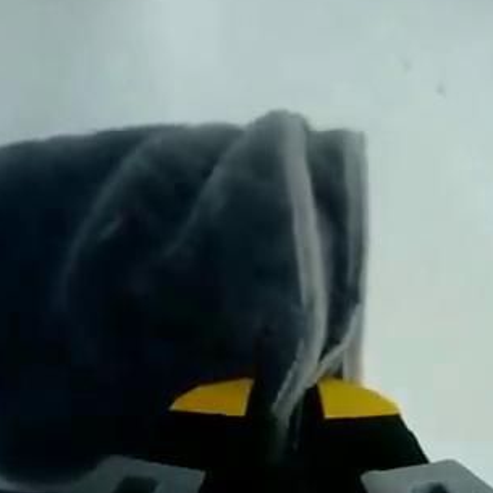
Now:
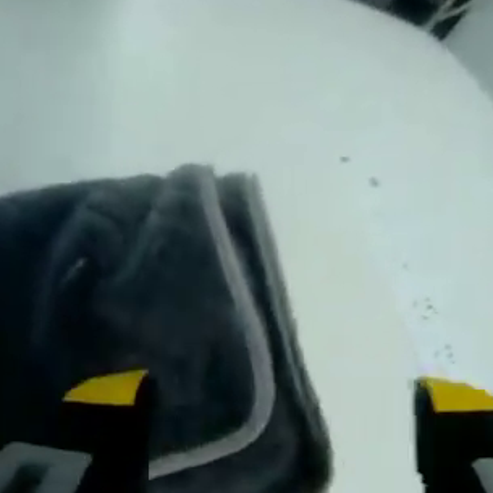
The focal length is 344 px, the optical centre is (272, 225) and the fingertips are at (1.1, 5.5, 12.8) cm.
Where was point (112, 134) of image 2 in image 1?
[157, 80]
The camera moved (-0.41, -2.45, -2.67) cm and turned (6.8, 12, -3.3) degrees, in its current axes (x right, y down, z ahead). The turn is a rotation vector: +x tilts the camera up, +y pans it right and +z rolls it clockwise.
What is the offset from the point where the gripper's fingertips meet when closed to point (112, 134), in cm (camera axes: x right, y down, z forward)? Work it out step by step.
Same point in image 1: (157, 80)
Lens distortion: too large to triangulate
Depth by eye ~ 21.2 cm
Right of the camera ~ -11.0 cm
Down from the camera ~ -6.2 cm
Offset = (right, down, depth) - fingertips = (-11.0, -6.2, 21.2) - (1.1, 5.5, 12.8) = (-12.1, -11.7, 8.4) cm
Between the fingers? no
